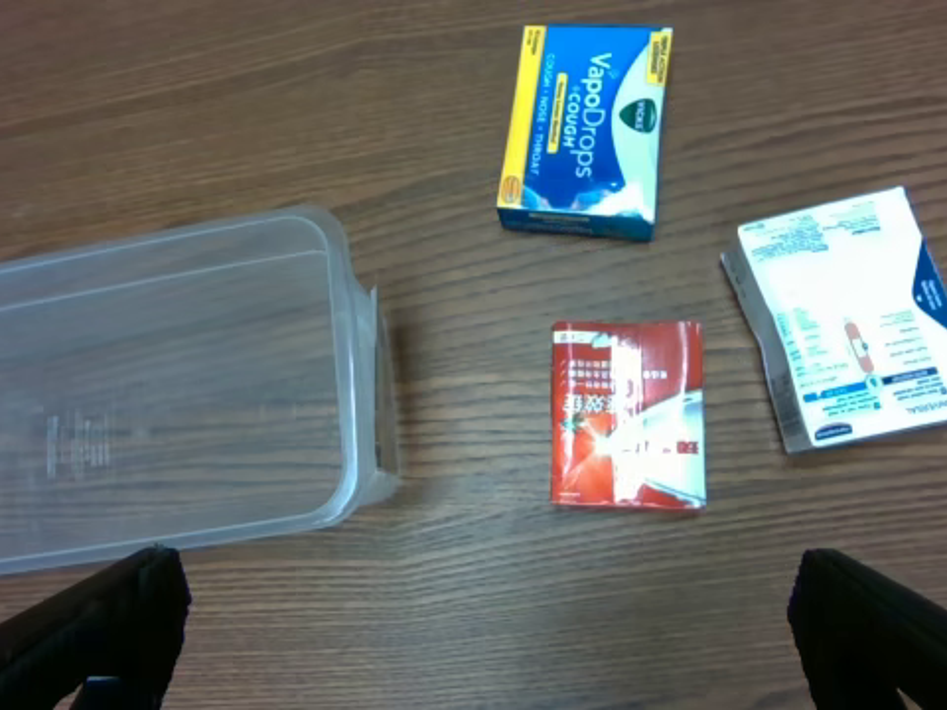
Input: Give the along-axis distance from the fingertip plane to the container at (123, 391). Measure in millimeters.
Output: ~256 mm
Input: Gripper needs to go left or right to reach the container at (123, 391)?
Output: Left
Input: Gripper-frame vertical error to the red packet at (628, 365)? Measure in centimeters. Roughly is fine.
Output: 6 cm down
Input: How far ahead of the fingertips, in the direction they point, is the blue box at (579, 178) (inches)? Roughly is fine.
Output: ~10 in
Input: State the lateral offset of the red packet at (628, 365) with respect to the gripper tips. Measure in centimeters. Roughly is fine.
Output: 7 cm to the right
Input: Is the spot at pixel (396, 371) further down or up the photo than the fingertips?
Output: Up
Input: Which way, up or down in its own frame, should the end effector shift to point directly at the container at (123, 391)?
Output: Down
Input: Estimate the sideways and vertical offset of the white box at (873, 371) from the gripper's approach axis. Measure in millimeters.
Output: 170 mm to the right and 52 mm down
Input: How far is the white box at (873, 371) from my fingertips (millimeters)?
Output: ~252 mm
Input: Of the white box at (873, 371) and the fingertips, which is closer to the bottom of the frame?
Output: The fingertips
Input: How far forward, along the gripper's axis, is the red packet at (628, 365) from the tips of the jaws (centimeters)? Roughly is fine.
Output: ~20 cm
